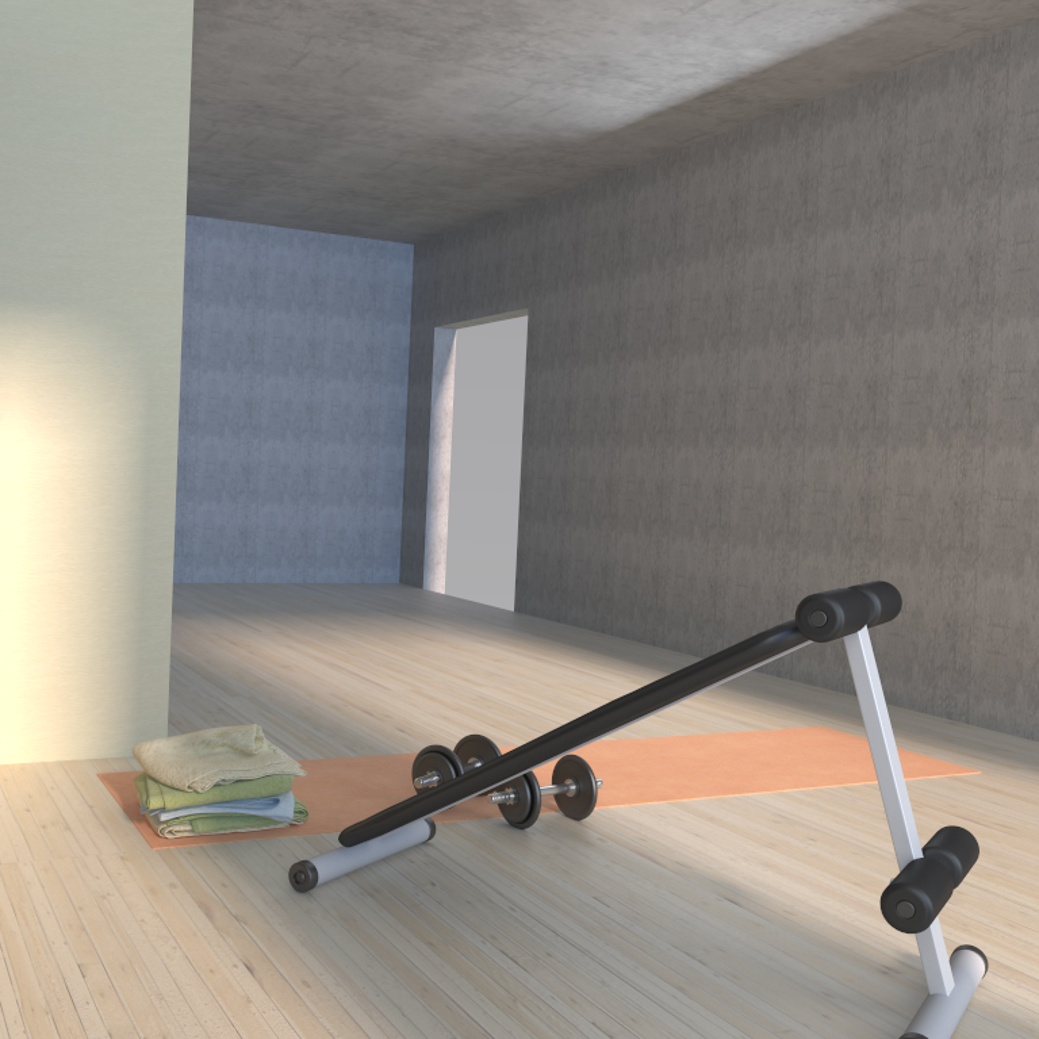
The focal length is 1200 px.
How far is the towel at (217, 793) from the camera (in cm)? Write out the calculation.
Edge pixels: (135, 786), (290, 789)
True size ≈ 40.1 cm
Apparent size = √((290 − 135)² + (789 − 786)²) = 155 px
Depth = focal length × true size / apparent size = 1200 × 40.1 / 155 = 310.5 cm
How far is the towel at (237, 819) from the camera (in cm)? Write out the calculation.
Edge pixels: (152, 825), (307, 811)
True size ≈ 40.8 cm
Apparent size = √((307 − 152)² + (825 − 811)²) = 156 px
Depth = focal length × true size / apparent size = 1200 × 40.8 / 156 = 313.8 cm
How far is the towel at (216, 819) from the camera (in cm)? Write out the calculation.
Edge pixels: (154, 828), (304, 807)
True size ≈ 39.9 cm
Apparent size = √((304 − 154)² + (828 − 807)²) = 151 px
Depth = focal length × true size / apparent size = 1200 × 39.9 / 151 = 317.1 cm
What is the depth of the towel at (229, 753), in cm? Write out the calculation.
Edge pixels: (132, 749), (305, 773)
True size ≈ 45.3 cm
Apparent size = √((305 − 132)² + (773 − 749)²) = 175 px
Depth = focal length × true size / apparent size = 1200 × 45.3 / 175 = 310.6 cm
